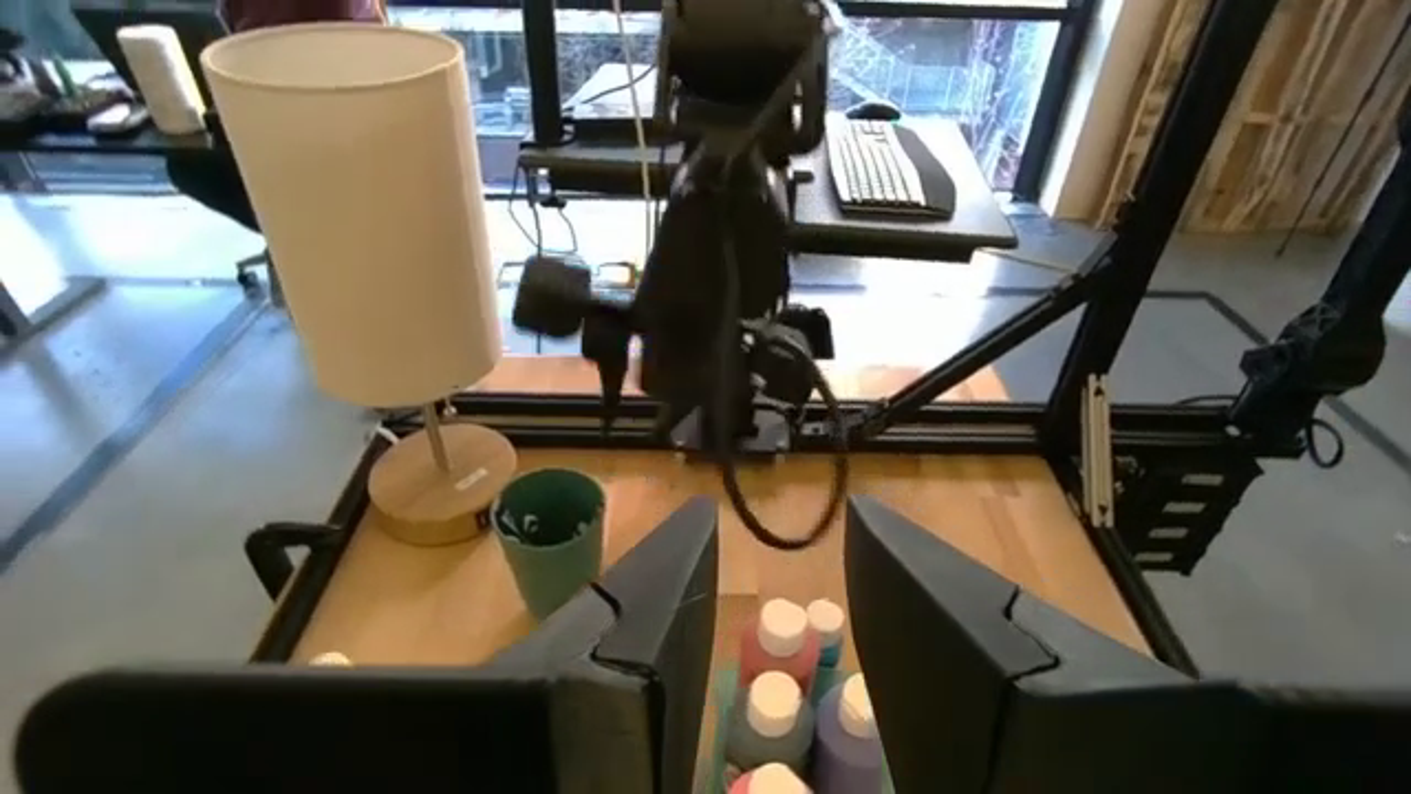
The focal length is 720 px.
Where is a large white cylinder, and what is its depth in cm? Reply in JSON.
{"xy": [340, 95], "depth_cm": 41.3}
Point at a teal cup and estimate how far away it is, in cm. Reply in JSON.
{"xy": [552, 506], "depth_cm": 57.5}
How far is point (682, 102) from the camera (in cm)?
34.7
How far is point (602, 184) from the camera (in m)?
1.112
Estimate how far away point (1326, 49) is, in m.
2.909
